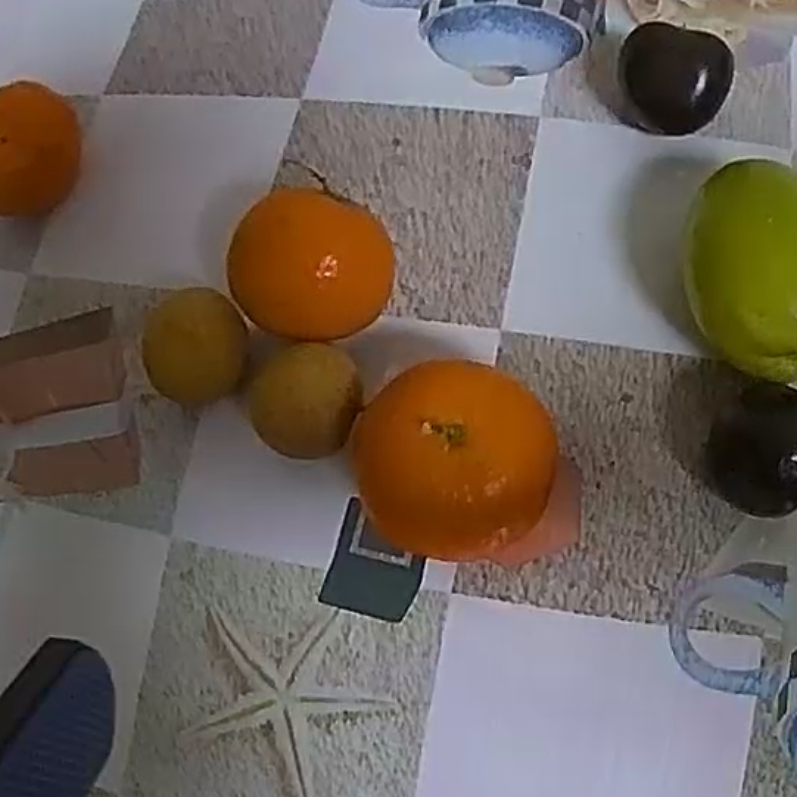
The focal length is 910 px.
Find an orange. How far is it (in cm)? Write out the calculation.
Location: (451, 458)
Edges: (351, 459), (557, 459)
Size in the image = 557 - 351 = 206 px
Physical size: about 3.9 cm
Depth = focal length * physical size / size in the image = 910 * 3.9 / 206 = 17.2 cm
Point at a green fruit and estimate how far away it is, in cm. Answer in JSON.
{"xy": [771, 245], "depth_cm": 17.4}
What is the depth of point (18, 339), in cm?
22.1
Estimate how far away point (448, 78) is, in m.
0.24
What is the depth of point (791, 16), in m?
0.23
